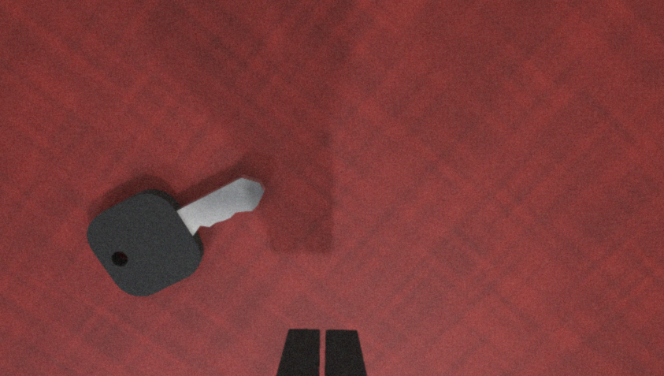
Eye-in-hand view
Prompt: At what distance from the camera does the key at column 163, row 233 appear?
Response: approximately 12.7 centimetres

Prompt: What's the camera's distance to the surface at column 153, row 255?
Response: approximately 12.9 centimetres

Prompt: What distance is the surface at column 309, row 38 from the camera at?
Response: approximately 11.7 centimetres

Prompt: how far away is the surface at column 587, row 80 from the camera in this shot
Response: approximately 11.9 centimetres

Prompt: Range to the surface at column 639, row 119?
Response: approximately 12.2 centimetres

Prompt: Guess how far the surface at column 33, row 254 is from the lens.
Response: approximately 13.3 centimetres

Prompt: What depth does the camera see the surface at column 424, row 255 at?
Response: approximately 13.2 centimetres

